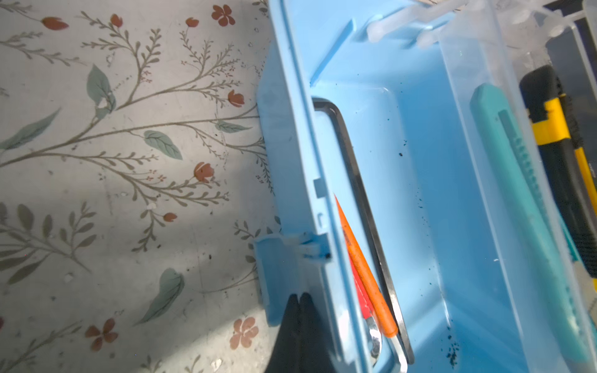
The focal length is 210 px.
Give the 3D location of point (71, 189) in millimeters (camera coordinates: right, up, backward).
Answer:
(-116, -1, -107)

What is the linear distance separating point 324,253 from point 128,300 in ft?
0.351

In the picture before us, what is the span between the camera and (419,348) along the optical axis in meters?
0.167

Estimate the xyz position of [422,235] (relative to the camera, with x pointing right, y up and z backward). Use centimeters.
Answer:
(10.9, -4.1, -18.6)

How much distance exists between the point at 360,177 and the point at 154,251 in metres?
0.144

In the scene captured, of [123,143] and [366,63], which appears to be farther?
[366,63]

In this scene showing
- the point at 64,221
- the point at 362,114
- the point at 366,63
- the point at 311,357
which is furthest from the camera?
the point at 362,114

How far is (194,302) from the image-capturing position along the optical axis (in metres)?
0.119

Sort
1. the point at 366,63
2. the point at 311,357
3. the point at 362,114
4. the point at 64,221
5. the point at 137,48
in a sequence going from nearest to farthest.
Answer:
1. the point at 311,357
2. the point at 64,221
3. the point at 137,48
4. the point at 366,63
5. the point at 362,114

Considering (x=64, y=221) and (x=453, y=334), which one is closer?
(x=64, y=221)

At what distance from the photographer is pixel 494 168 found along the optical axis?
0.365ft

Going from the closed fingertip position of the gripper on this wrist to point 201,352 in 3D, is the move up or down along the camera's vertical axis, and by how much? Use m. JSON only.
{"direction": "down", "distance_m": 0.035}

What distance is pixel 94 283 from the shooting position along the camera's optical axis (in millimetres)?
104

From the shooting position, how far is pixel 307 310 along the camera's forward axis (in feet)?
0.267

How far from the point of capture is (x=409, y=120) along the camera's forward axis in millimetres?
191

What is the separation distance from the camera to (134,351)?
0.106 m

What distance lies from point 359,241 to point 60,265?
17.3cm

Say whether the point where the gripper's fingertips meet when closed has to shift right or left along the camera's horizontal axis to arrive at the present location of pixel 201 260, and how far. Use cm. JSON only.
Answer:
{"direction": "left", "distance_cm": 5.7}

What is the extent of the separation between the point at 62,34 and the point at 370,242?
22.6cm

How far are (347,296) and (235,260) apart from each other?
0.259ft

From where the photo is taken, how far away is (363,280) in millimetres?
148

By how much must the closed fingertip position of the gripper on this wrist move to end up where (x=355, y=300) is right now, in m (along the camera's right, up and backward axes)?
(0.021, 0.013, 0.019)

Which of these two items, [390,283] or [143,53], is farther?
[390,283]

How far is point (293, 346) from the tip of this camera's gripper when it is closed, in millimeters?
28

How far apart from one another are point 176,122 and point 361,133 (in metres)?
0.137

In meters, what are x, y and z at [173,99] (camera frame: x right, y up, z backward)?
(-0.079, 0.051, -0.131)

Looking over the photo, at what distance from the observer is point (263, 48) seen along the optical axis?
0.530 feet
